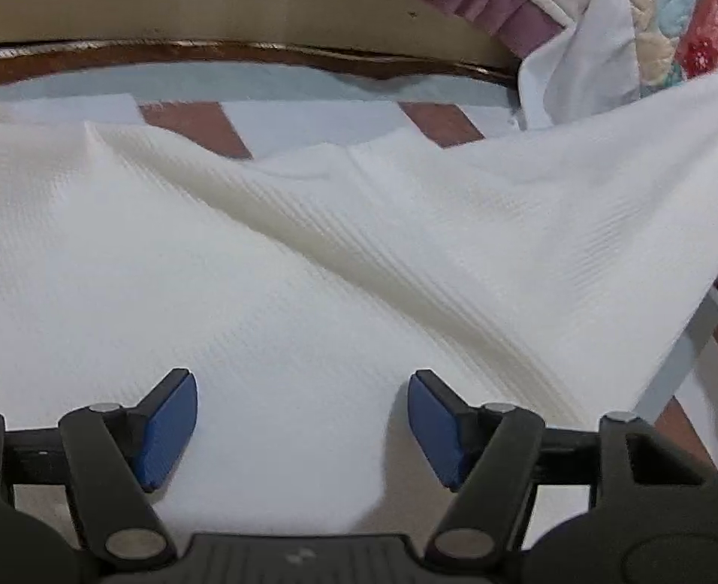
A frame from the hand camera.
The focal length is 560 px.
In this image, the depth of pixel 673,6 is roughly 15.5 inches.
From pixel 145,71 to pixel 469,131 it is 9.2 inches.
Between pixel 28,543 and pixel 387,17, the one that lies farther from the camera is pixel 387,17.
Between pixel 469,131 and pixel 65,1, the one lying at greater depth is pixel 469,131.
